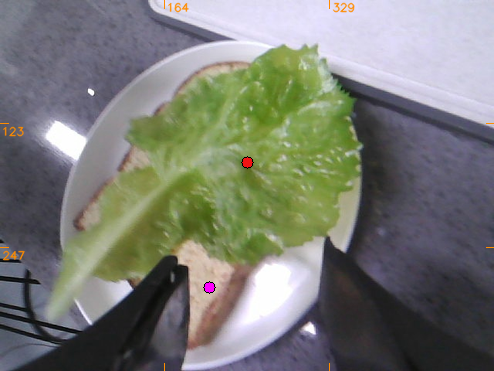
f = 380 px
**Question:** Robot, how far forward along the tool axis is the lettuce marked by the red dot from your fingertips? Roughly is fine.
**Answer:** 0.07 metres.

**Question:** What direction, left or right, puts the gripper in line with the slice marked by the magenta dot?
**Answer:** Left.

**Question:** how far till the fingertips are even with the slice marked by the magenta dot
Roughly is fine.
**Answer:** 0.06 metres.

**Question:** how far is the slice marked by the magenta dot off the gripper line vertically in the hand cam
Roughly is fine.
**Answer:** 0.04 metres down.

